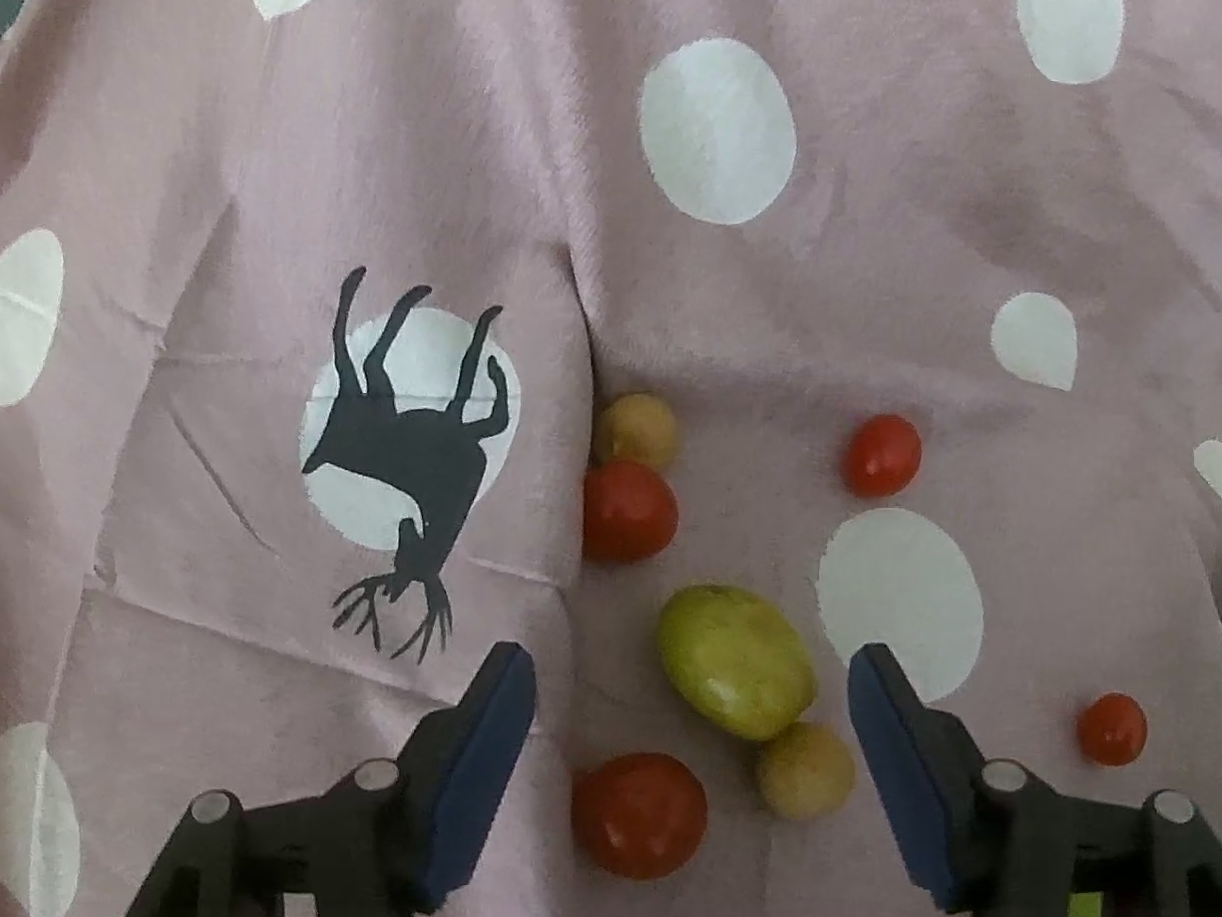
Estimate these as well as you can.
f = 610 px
need width of the yellow-green oval fruit located at column 740, row 665
In metres, please. Return JSON.
Answer: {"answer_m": 0.044}
Give me the depth of the pink dotted cloth. In metres, please. Return JSON.
Answer: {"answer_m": 0.206}
